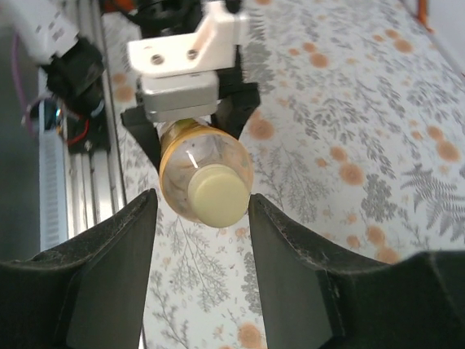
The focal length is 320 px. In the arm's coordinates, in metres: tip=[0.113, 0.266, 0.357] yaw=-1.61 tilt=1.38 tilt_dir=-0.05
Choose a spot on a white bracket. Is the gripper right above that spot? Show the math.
White bracket: pixel (189, 41)
Where the gripper would land: (201, 208)
Gap right in the picture ≈ -0.009 m
Gap up in the picture ≈ 0.091 m
Picture right, in the arm's axes = (cos(yaw), sin(yaw)) = (cos(-1.61), sin(-1.61)) = (-0.039, -0.999)
Picture up, in the arm's axes = (-sin(yaw), cos(yaw)) = (0.999, -0.039)
Move = gap right · picture right + gap up · picture up = -0.009 · (-0.039, -0.999) + 0.091 · (0.999, -0.039) = (0.091, 0.005) m
New position = tip + move = (0.113, 0.266) + (0.091, 0.005) = (0.204, 0.271) m
Length of the move = √(0.091² + 0.005²) = 0.091 m
Lined up (within 0.02 m)? 0.091 ≥ 0.02, so no
